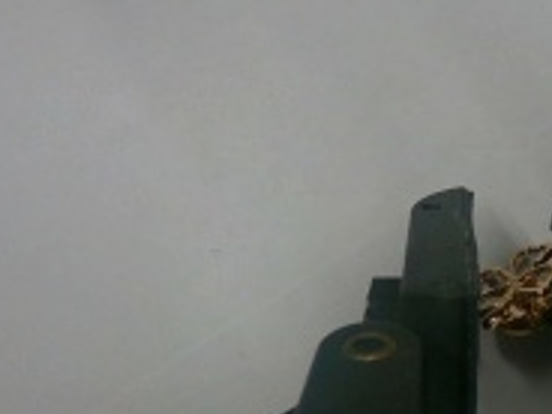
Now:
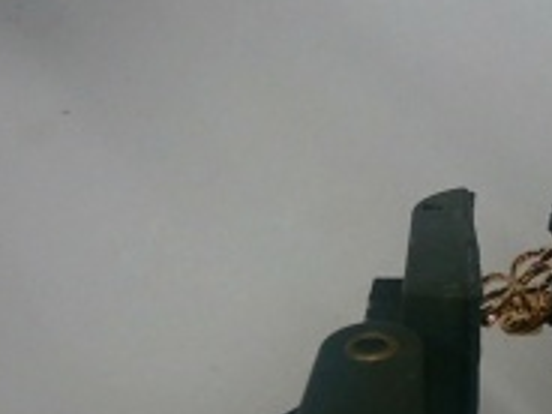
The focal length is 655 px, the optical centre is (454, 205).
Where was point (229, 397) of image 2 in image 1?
[235, 289]
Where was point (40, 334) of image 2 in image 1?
[7, 180]
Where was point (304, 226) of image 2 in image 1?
[347, 91]
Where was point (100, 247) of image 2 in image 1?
[89, 83]
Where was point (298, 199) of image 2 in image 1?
[342, 56]
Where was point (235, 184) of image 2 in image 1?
[264, 27]
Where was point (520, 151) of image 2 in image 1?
out of view
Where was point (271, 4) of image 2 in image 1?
out of view
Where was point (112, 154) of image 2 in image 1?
out of view
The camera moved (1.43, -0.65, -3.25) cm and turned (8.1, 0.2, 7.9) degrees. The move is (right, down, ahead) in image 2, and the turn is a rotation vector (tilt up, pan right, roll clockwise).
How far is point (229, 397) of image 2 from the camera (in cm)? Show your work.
In image 1: (235, 289)
Lens distortion: small
Without the rotation = (235, 289) rotated by (-8.1, -0.2, -7.9) degrees = (246, 416)
Parallax in y = 416 - 397 = 19 px
Pixels from centre = 416 - 205 = 211 px
Depth = (focal length * move down - pixels from centre * move ahead) / parallax = (655 * (-0.65) - 211 * (-3.25)) / 19 = (-425.75 - (-685.75)) / 19 = 260 / 19 = 13.7 cm
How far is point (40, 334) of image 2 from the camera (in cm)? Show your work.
In image 1: (7, 180)
Lens distortion: small
Without the rotation = (7, 180) rotated by (-8.1, -0.2, -7.9) degrees = (6, 336)
Parallax in x = 6 - 40 = -34 px
Pixels from centre = 6 - 454 = -448 px
Depth = (focal length * move right - pixels from centre * move ahead) / parallax = (655 * 1.43 - (-448) * (-3.25)) / (-34) = (936.65 - 1456) / (-34) = -519.35 / (-34) = 15.3 cm
